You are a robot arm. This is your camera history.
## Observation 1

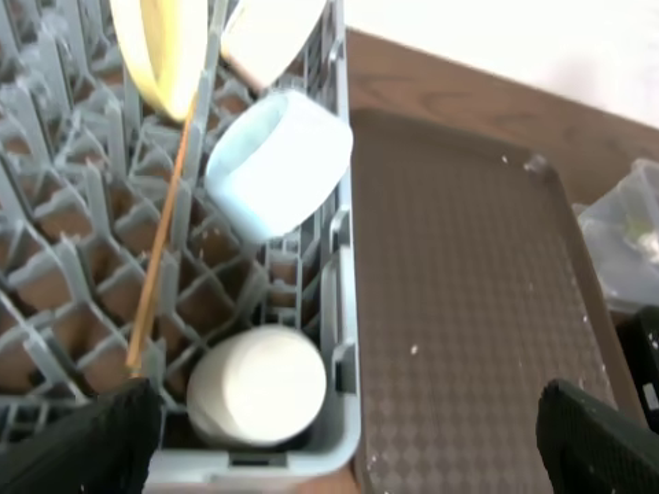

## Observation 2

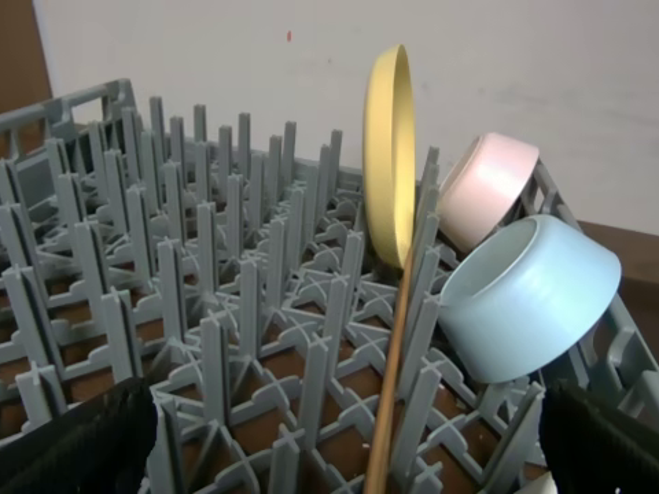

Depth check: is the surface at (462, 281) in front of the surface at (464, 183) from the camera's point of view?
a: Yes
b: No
a
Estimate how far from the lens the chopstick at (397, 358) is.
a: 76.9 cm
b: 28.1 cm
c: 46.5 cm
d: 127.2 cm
b
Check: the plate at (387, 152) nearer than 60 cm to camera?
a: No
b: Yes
b
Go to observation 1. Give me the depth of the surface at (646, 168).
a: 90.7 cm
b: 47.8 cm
b
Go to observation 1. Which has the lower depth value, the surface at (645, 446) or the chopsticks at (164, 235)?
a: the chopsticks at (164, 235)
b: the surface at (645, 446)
b
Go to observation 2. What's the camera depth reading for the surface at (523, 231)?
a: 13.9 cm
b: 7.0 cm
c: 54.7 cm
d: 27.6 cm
d
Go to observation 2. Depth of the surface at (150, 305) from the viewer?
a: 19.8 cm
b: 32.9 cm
b
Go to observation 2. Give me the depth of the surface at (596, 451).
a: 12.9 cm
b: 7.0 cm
b
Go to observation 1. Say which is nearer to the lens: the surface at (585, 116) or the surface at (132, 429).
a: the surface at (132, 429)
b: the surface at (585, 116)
a
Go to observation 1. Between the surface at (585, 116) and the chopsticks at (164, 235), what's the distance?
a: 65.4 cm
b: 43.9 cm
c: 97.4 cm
a
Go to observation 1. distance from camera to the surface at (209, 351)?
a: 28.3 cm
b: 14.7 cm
a
